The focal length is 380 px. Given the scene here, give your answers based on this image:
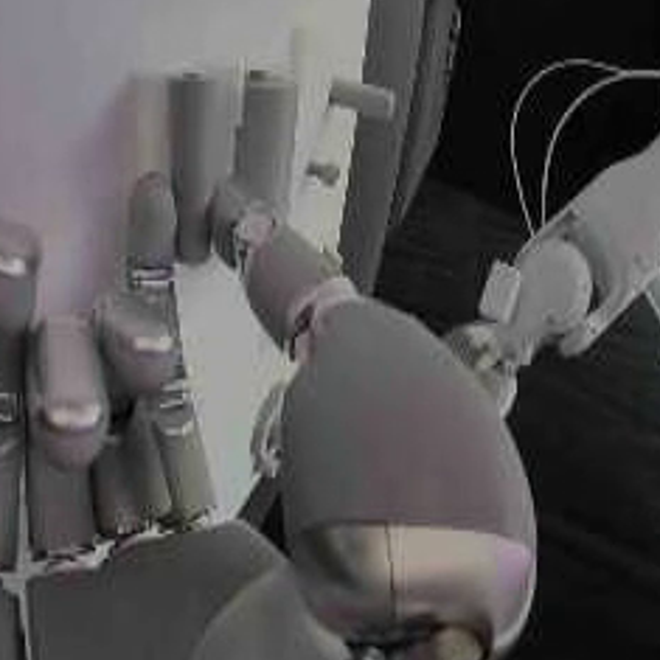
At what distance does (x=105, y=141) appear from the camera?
3.58 inches

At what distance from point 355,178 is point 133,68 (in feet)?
1.061

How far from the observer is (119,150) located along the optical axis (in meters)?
0.097

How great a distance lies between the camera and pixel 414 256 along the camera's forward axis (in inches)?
59.74

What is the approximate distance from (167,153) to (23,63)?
53mm

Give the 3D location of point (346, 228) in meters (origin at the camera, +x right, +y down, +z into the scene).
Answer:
(0.020, -0.088, 0.413)

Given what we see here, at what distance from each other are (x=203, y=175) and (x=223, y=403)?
5.63 inches

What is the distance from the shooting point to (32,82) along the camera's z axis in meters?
0.063

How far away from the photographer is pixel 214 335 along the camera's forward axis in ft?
0.636

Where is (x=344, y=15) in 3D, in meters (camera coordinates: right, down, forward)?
(0.020, -0.175, 0.234)

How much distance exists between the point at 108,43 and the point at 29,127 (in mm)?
31

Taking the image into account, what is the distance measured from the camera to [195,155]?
0.110 metres

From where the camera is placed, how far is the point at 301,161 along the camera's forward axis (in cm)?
21.6

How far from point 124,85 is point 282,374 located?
251 millimetres

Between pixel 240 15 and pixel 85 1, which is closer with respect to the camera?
pixel 85 1

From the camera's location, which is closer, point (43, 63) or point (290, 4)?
point (43, 63)

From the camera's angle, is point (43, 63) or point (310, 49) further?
point (310, 49)

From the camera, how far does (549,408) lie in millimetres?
1348

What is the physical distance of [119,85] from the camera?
89 millimetres

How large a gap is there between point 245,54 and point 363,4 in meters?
0.184

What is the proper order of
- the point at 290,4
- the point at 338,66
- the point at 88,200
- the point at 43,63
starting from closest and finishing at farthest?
the point at 43,63
the point at 88,200
the point at 290,4
the point at 338,66

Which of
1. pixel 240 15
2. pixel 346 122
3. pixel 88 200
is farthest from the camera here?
pixel 346 122

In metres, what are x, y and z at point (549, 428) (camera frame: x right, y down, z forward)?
(0.799, 0.278, 1.281)
